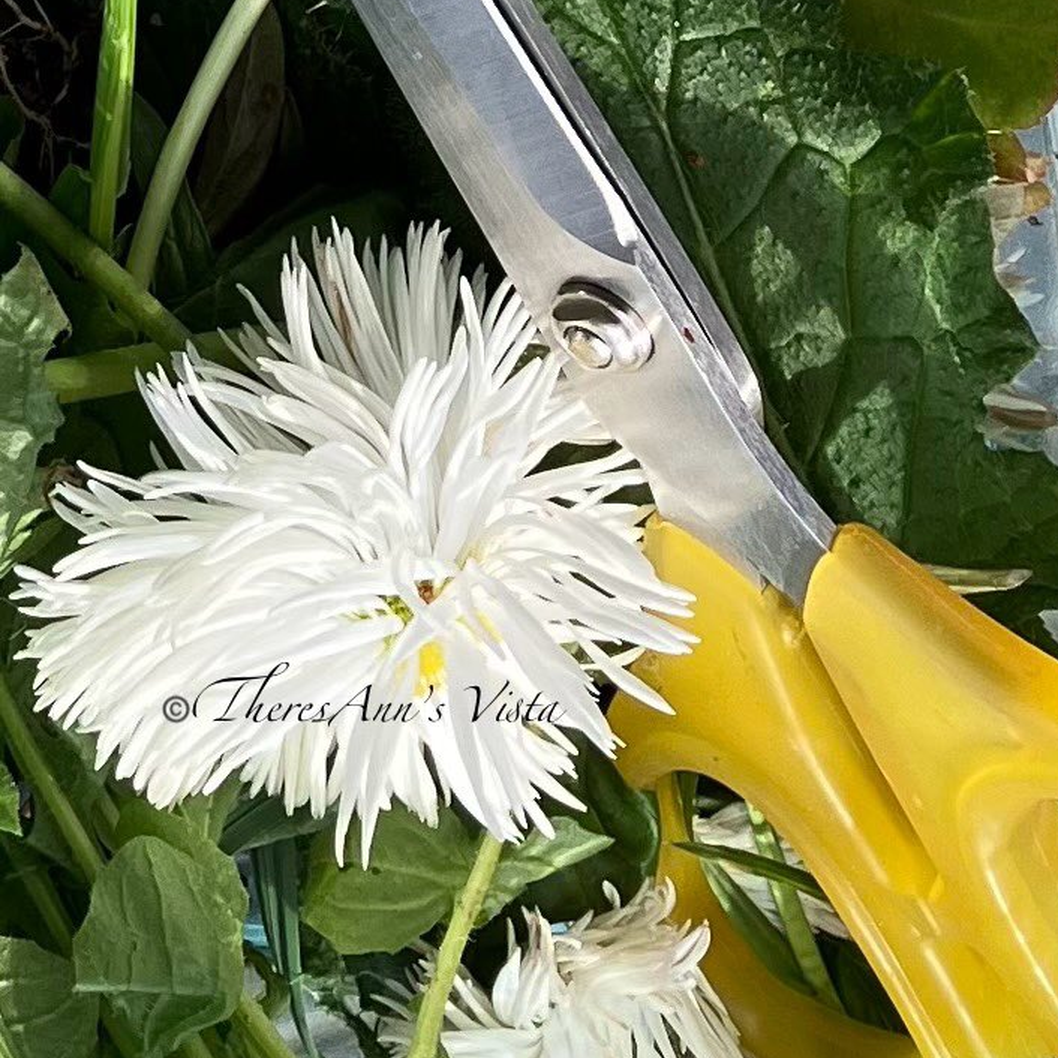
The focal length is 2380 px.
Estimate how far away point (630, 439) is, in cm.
30.8
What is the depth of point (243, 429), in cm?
30.8
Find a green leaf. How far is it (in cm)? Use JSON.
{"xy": [423, 877], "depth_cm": 32.5}
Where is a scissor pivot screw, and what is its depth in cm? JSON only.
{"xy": [600, 328], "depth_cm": 29.7}
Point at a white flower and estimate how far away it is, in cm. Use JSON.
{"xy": [357, 559], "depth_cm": 29.7}
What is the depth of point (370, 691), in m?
0.30
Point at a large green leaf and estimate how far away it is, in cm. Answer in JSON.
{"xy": [165, 940], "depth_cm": 30.8}
